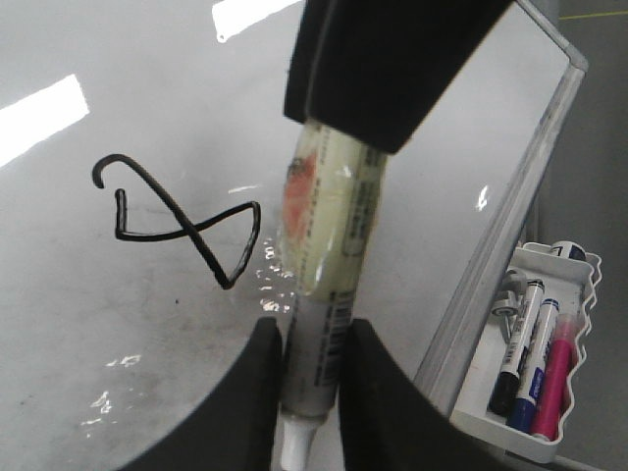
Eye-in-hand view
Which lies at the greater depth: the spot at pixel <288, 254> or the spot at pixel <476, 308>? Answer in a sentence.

Depth comparison of the spot at pixel <288, 254> and the spot at pixel <476, 308>: the farther is the spot at pixel <476, 308>.

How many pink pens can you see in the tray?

There is one pink pen in the tray.

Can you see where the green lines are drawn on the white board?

The lines are black, not green.

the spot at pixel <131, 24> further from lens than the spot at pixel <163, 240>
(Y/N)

Y

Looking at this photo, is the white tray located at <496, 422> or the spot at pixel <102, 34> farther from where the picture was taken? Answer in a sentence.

Comparing the white tray located at <496, 422> with the spot at pixel <102, 34>, the object at greater depth is the white tray located at <496, 422>.

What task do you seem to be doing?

Drawing or writing on a whiteboard

